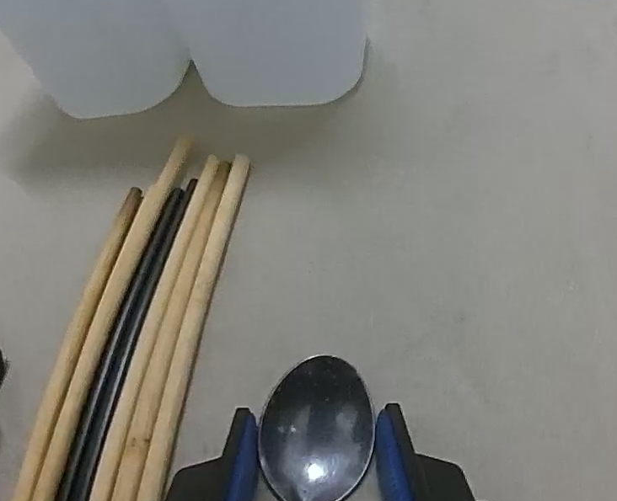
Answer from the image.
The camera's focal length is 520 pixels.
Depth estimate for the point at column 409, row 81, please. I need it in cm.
About 19.6 centimeters.
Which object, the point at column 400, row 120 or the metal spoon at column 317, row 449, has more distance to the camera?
The point at column 400, row 120.
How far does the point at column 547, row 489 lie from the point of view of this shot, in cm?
About 10.6 centimeters.
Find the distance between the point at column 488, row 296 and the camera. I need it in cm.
About 13.9 centimeters.
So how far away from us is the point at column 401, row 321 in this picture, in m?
About 0.139 meters.
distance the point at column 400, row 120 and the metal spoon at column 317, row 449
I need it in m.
About 0.120 meters.
